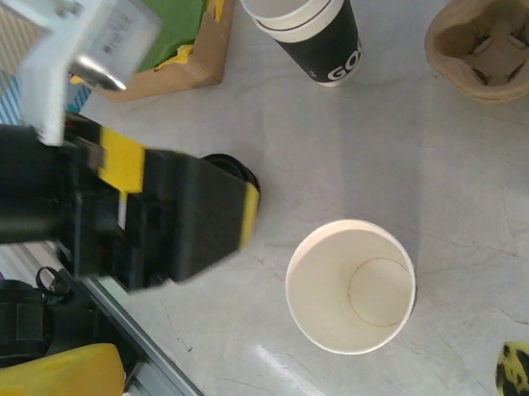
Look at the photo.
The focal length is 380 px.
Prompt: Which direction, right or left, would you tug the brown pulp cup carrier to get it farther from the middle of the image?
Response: right

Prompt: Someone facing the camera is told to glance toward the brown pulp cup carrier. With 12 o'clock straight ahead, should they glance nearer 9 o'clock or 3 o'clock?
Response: 9 o'clock

